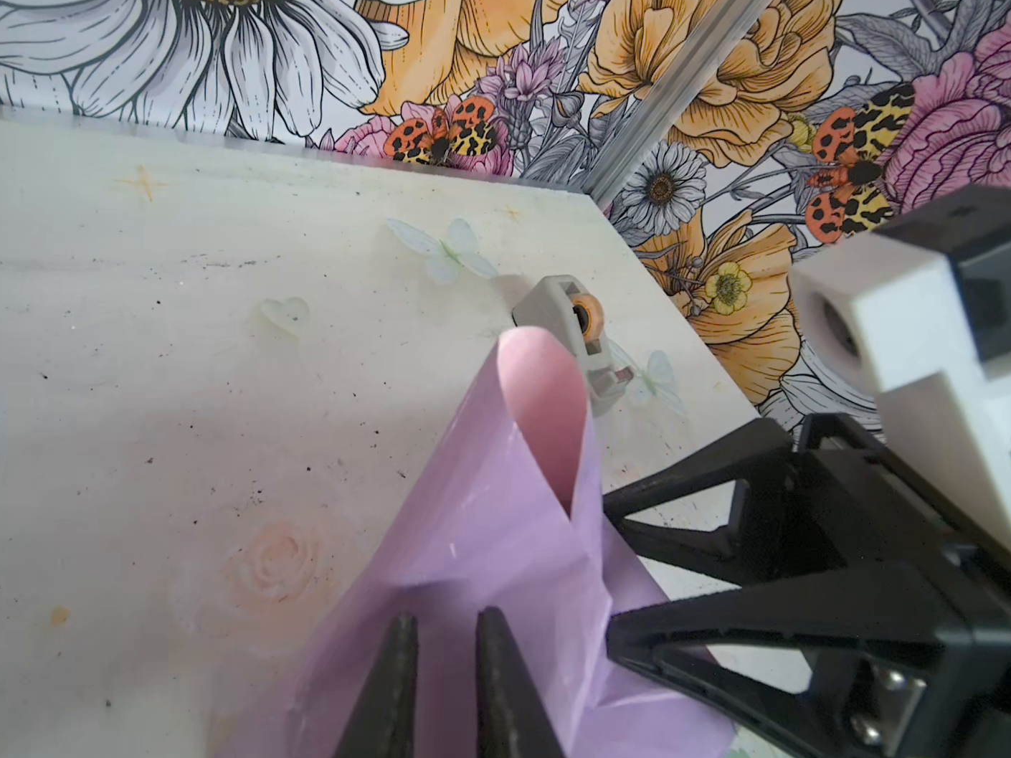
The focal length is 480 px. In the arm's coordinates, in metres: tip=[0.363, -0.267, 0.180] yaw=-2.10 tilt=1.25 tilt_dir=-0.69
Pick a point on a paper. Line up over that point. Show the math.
Paper: at (497, 534)
Spot straight below the gripper: (441, 646)
Gap right in the image: about 0.011 m
Gap up in the image: about 0.021 m
Image right, in the arm's axes = (cos(yaw), sin(yaw)) = (cos(-2.10), sin(-2.10)) = (-0.505, -0.863)
Image up, in the arm's axes = (-sin(yaw), cos(yaw)) = (0.863, -0.505)
Move = gap right * image right + gap up * image up = 0.011 * (-0.505, -0.863) + 0.021 * (0.863, -0.505) = (0.013, -0.020) m
Goal = tip + move = (0.363, -0.267) + (0.013, -0.020) = (0.376, -0.287) m
Length of the move = sqrt(0.013^2 + (-0.020)^2) = 0.024 m
Already lined up (within 0.02 m)? 0.024 >= 0.02, so no
